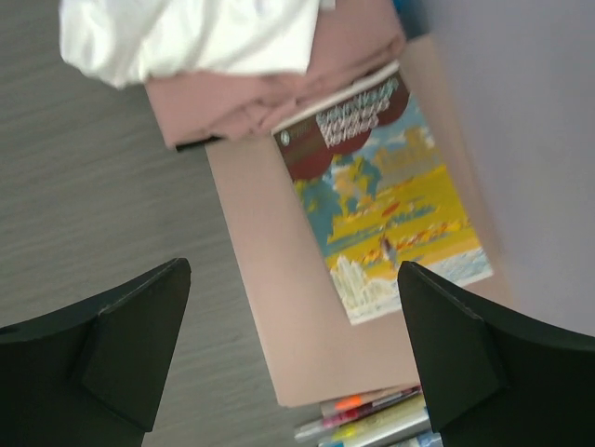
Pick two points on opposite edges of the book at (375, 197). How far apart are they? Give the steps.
Real span ≈ 12.6 cm
Endpoints: (311, 226), (445, 167)
Apparent span = √((445 − 311)² + (226 − 167)²) = 146 px
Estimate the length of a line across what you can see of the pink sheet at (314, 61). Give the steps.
Real span ≈ 22.2 cm
Endpoints: (160, 126), (400, 26)
Apparent span = √((400 − 160)² + (126 − 26)²) = 260 px
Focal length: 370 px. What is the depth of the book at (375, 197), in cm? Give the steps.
Depth = focal length × real span ÷ apparent span = 370 × 12.6 ÷ 146 = 31.9 cm
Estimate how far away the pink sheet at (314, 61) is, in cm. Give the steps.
Depth = focal length × real span ÷ apparent span = 370 × 22.2 ÷ 260 = 31.6 cm
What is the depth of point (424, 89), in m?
0.340
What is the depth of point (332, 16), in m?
0.304
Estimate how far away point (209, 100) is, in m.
0.303
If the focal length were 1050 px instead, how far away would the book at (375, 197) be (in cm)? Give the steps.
Depth = focal length × real span ÷ apparent span = 1050 × 12.6 ÷ 146 = 90.6 cm
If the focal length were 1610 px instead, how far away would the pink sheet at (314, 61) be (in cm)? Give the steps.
Depth = focal length × real span ÷ apparent span = 1610 × 22.2 ÷ 260 = 137.5 cm
